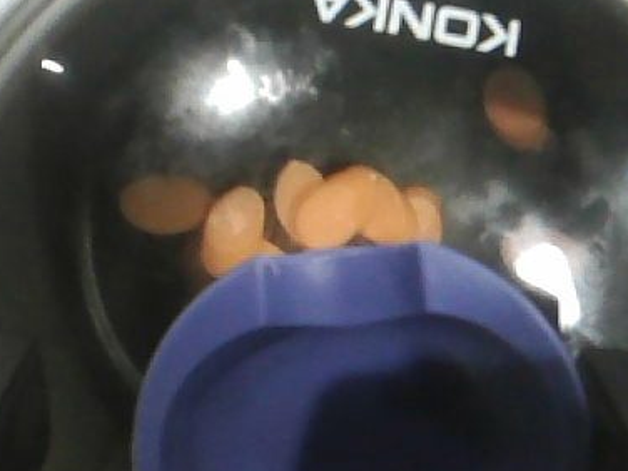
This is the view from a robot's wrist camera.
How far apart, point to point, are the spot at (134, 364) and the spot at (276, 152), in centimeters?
~7.4 centimeters

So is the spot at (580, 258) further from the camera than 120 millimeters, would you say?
yes

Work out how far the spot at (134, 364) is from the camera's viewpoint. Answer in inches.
~9.1 inches

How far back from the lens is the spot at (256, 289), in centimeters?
~10.2 centimeters

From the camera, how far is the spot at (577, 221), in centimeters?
~23.5 centimeters

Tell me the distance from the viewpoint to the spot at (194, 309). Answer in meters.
~0.102 meters

